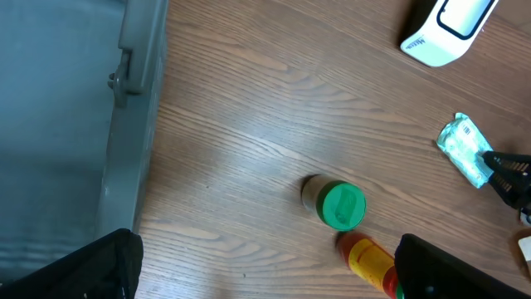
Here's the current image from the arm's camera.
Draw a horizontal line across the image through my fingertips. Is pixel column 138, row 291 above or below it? Below.
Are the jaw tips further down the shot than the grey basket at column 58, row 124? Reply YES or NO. YES.
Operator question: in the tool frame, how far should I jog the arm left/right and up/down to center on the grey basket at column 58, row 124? 27.9cm left and 5.5cm down.
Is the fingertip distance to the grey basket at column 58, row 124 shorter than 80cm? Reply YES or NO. YES.
